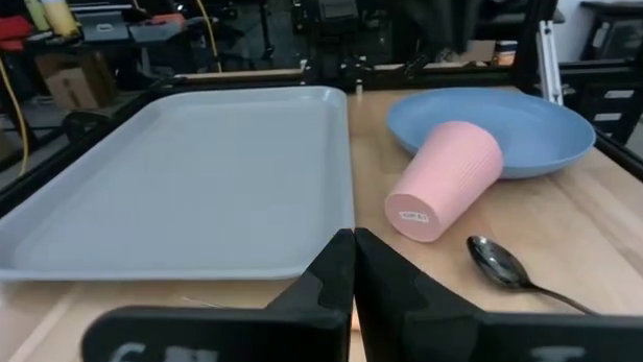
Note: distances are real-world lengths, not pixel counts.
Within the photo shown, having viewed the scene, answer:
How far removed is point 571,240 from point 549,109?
23.2 centimetres

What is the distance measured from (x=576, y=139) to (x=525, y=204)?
129 millimetres

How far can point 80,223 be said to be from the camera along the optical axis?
357 mm

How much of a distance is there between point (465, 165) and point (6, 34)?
2.444m

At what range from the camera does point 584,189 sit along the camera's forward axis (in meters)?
0.349

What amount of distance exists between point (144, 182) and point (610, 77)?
0.705 metres

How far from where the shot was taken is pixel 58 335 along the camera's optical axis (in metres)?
0.248

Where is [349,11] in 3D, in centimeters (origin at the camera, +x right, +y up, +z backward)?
(4.7, 28.8, -57.7)

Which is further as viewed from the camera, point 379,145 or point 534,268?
point 379,145

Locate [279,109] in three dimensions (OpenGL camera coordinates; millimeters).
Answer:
(-72, 123, -580)

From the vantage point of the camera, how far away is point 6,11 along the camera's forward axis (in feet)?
6.427

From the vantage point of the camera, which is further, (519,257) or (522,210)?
(522,210)

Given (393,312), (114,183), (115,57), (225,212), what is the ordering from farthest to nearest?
1. (115,57)
2. (114,183)
3. (225,212)
4. (393,312)

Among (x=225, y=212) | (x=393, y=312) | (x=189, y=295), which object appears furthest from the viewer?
(x=225, y=212)

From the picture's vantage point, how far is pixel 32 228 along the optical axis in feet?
1.134

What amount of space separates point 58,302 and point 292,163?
10.59 inches

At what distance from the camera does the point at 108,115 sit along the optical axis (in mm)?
553

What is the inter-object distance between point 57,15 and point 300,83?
1962mm

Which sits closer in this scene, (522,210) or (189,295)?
(189,295)

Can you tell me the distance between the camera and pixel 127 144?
0.503 m

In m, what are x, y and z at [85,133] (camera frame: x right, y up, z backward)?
(-0.360, 0.073, -0.510)

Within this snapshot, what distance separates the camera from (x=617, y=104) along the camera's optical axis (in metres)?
0.550

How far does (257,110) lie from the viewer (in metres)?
0.582
